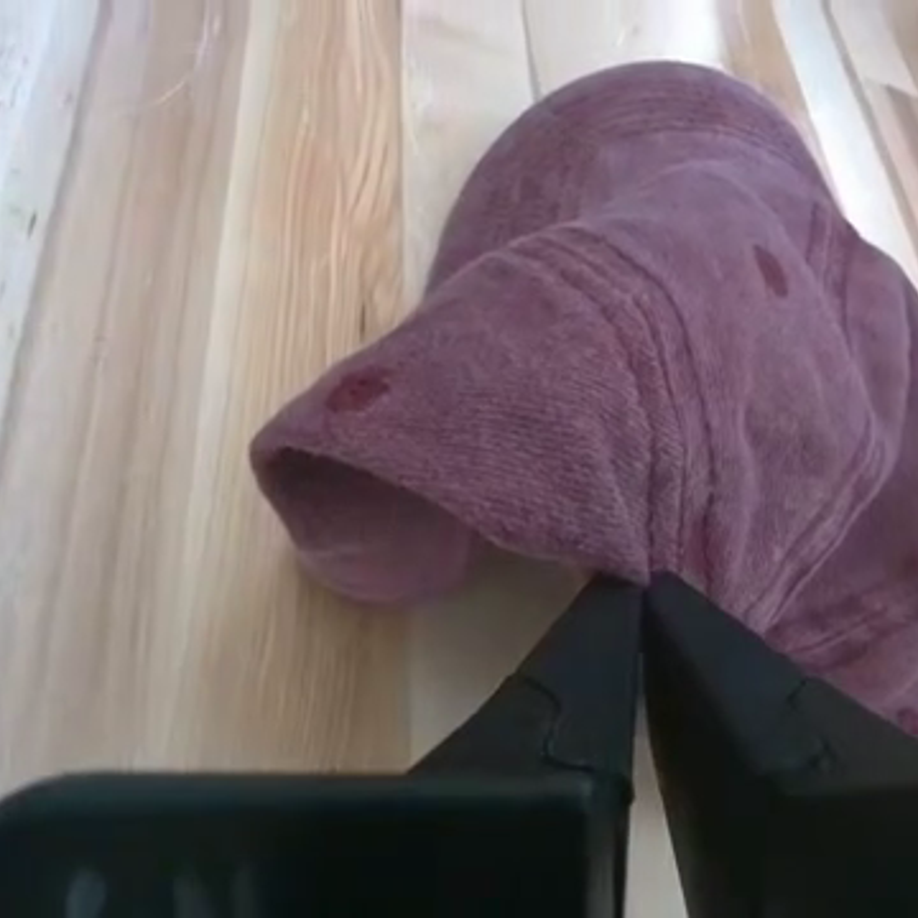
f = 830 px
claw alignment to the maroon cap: 4 mm right, 26 mm up
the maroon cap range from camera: 113 mm
